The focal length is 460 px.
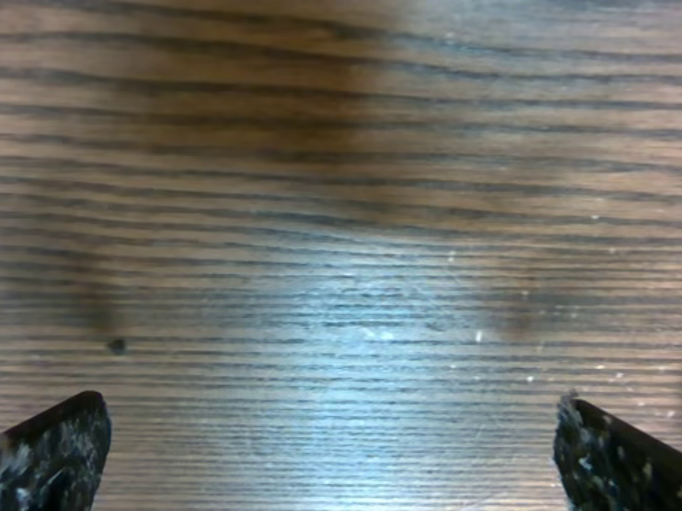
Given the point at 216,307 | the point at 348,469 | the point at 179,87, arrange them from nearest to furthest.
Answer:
the point at 179,87, the point at 216,307, the point at 348,469

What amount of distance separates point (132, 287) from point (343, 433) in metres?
0.065

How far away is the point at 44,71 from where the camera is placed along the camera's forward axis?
3.20 inches

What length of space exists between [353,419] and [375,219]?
0.056m

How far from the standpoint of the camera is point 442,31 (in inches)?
3.13

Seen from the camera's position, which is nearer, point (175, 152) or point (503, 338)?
point (175, 152)

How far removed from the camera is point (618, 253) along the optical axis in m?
0.099

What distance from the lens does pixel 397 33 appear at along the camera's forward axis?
8.0 cm

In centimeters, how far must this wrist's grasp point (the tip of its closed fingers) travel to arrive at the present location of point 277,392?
2.4

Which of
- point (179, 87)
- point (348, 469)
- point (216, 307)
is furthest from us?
point (348, 469)

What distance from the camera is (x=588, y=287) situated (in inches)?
4.05

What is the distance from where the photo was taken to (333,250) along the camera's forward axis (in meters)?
0.098

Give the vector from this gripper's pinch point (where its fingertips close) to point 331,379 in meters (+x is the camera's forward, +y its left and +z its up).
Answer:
(0.018, 0.000, 0.003)

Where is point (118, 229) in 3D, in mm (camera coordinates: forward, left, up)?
(95, 46, 5)

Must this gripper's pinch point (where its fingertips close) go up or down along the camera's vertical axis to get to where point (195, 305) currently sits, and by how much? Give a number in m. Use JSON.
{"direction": "up", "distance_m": 0.023}

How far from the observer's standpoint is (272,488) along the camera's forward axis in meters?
0.131

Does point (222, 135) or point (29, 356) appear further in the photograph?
point (29, 356)

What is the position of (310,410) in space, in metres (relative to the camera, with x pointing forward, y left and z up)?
(0.118, 0.008, -0.040)

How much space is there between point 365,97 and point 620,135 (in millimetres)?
49

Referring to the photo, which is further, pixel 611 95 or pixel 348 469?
pixel 348 469

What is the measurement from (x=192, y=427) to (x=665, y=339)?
0.120 m

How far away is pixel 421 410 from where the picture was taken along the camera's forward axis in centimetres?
11.9

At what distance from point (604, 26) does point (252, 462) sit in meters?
0.128

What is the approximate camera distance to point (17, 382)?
0.113 metres

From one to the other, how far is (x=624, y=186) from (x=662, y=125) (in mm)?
13

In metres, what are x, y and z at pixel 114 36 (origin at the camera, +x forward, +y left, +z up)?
(0.079, 0.039, 0.038)

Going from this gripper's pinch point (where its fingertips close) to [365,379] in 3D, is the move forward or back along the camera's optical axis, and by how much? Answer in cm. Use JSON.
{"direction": "forward", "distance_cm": 1.9}
